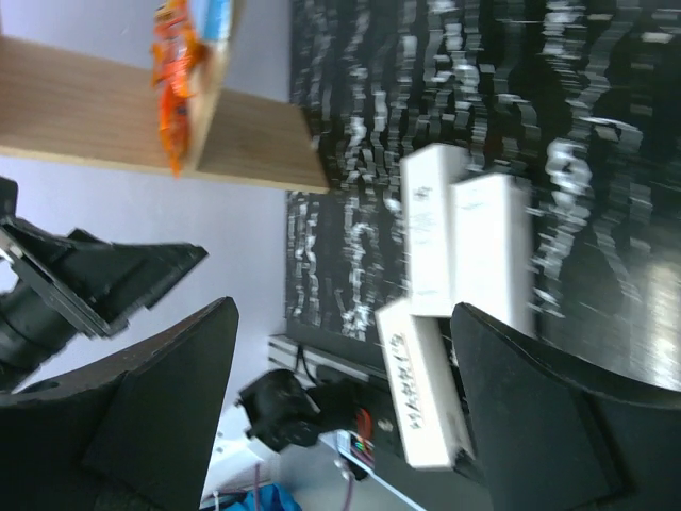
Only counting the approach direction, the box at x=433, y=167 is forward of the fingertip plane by 24.7 cm.
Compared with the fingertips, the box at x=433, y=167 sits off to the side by 8.9 cm to the right.
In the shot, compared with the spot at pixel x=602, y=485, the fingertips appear higher.
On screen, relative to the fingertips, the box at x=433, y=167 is higher.
